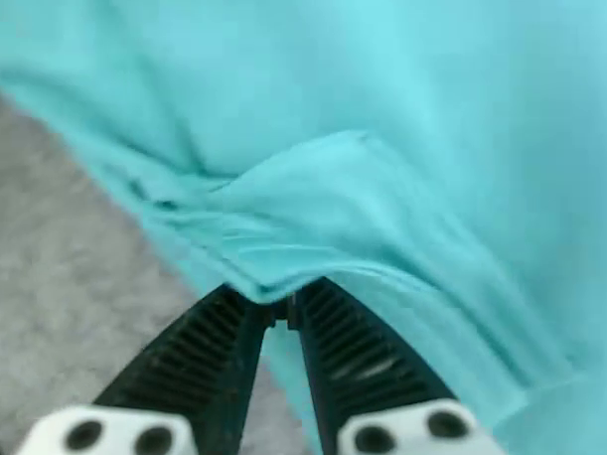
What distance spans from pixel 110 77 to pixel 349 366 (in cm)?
9.4

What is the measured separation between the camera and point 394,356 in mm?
92

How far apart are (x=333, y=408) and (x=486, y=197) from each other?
0.247ft

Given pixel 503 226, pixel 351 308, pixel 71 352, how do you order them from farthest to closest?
pixel 71 352, pixel 503 226, pixel 351 308

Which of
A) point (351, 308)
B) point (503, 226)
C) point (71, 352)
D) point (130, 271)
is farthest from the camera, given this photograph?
point (71, 352)

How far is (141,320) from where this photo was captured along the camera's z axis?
0.551 feet

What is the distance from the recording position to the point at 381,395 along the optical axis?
8.4 centimetres

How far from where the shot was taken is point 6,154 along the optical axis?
13.5cm

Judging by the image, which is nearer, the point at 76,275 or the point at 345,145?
the point at 345,145

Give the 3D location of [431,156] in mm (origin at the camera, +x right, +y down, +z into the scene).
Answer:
(34, -19, 122)

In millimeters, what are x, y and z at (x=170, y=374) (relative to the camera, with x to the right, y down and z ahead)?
(-26, 29, 89)

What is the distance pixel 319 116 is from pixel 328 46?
1.8cm

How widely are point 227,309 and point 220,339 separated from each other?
0.011 m

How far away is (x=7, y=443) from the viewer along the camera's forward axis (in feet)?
0.708

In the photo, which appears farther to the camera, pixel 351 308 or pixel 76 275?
pixel 76 275

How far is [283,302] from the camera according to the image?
0.124 meters

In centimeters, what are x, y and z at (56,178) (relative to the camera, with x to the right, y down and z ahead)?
(-7.7, -1.5, 13.9)

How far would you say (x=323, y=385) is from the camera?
0.089 m

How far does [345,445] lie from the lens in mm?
72

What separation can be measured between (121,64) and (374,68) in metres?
0.065

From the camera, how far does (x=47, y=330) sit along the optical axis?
6.88 inches

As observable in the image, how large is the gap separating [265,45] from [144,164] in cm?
4.7

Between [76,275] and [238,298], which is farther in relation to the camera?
[76,275]
